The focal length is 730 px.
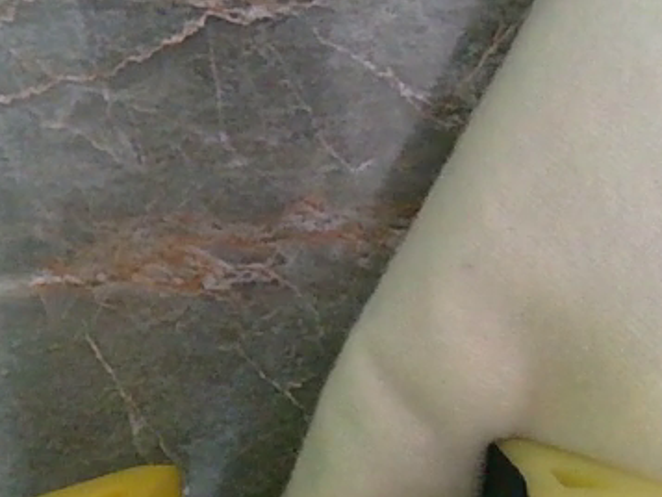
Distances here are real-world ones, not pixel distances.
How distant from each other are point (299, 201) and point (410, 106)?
1.9 centimetres

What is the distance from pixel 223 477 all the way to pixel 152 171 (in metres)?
0.04

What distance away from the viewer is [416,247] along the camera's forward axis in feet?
0.31

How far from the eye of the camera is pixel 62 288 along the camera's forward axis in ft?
0.30

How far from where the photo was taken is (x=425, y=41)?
0.09m

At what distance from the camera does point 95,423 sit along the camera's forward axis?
9.8 centimetres

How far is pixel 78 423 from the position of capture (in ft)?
0.32

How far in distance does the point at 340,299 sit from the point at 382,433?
1.8 centimetres

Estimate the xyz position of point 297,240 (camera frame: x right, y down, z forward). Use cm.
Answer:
(-0.4, -0.1, 9.6)

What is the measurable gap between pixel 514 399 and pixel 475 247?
2.1cm

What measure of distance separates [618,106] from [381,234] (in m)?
0.04

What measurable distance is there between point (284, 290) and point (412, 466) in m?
0.03

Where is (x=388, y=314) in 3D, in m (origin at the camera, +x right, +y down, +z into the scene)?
(0.007, 0.008, 0.094)

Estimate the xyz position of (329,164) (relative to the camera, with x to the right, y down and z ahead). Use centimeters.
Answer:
(0.0, -1.1, 9.4)

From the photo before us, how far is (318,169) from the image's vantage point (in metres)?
0.09

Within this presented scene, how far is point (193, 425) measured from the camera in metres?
0.10

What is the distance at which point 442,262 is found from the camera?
93 mm

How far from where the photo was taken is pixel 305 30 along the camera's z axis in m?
0.09
